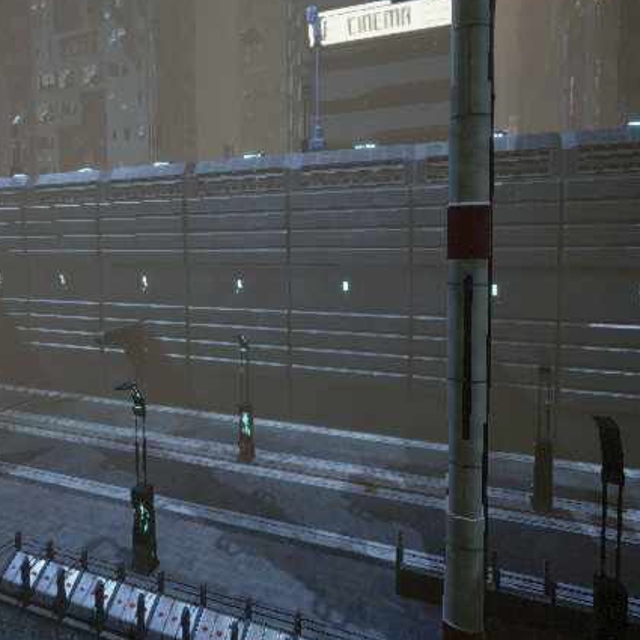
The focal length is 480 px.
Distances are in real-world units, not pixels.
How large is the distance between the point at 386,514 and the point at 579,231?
13.8 m

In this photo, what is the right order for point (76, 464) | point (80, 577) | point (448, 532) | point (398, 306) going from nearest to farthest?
point (448, 532)
point (80, 577)
point (76, 464)
point (398, 306)

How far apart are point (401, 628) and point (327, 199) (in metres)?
17.1

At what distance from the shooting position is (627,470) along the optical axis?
2233 centimetres

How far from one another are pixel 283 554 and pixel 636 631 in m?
8.66

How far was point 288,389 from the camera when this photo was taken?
25.8 metres

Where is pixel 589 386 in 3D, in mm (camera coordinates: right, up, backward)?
(10982, -2556, -22199)

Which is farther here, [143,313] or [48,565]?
[143,313]

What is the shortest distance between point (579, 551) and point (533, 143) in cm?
1553

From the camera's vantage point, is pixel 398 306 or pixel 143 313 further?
pixel 143 313

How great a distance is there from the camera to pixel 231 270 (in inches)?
1006

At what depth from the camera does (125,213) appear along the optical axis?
26.4 metres

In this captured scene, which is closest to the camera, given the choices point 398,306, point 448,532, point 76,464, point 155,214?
point 448,532

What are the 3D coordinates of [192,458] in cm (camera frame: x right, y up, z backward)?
(-578, -601, -2147)

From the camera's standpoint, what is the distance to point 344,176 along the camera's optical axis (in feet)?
77.2

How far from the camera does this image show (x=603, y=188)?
20.8 m

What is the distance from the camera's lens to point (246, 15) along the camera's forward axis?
200 ft

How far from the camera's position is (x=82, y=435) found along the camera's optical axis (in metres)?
23.4

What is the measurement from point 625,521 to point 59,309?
29.3 meters

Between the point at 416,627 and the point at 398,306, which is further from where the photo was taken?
the point at 398,306

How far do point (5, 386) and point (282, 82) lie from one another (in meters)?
49.1

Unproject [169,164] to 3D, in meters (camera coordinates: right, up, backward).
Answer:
(-8.81, 9.08, -26.33)

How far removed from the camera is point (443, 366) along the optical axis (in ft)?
77.1
